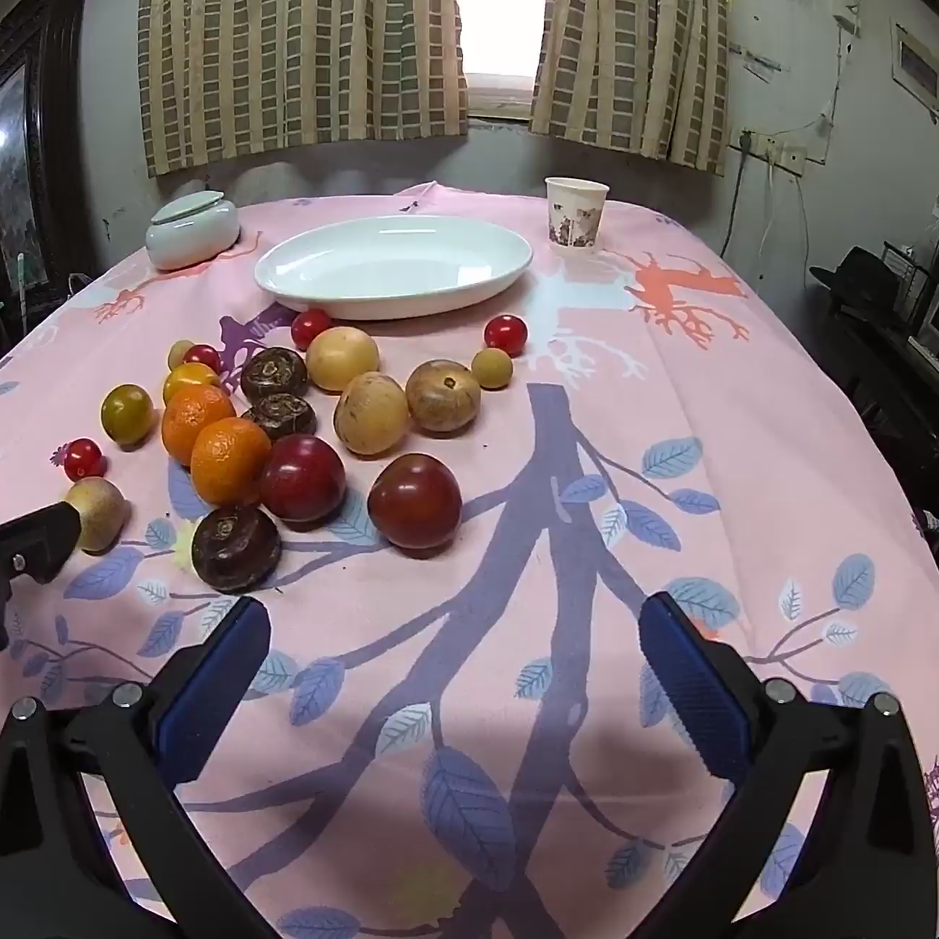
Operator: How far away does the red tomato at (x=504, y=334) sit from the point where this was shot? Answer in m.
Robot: It's 0.288 m away.
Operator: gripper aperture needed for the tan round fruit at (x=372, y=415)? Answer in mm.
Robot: Around 40 mm across.
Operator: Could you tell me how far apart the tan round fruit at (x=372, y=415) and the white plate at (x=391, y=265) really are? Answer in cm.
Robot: About 26.6 cm.
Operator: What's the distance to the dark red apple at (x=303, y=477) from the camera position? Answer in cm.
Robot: 18.1 cm.
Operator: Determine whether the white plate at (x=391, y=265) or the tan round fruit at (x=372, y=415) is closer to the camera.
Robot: The tan round fruit is the nearer one.
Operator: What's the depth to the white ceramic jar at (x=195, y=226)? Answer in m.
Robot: About 0.431 m from the camera.
